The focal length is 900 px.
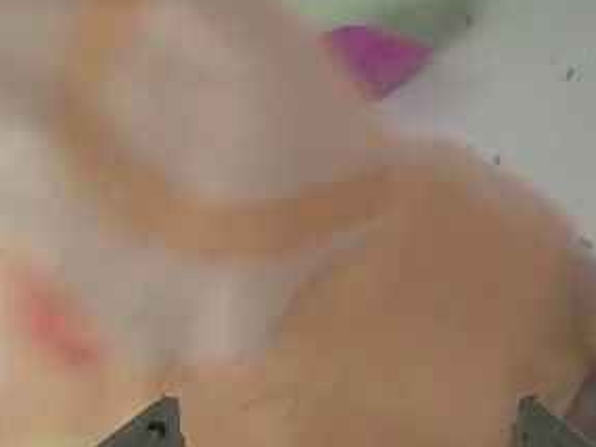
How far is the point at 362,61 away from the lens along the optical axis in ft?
1.87

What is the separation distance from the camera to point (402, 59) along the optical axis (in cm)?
57.2

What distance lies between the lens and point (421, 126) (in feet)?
1.90

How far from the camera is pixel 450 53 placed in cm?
57.3
